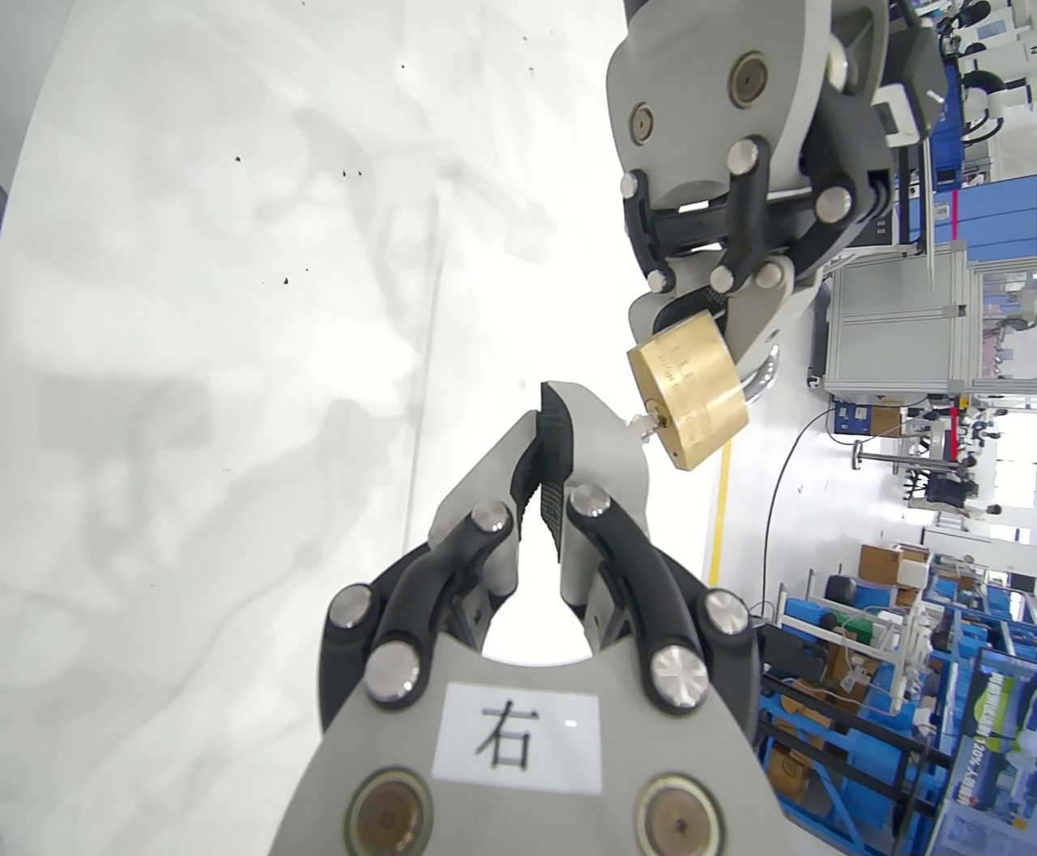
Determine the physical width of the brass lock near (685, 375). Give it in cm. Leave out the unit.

3

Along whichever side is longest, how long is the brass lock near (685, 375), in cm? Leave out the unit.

5

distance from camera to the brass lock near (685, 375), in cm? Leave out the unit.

13

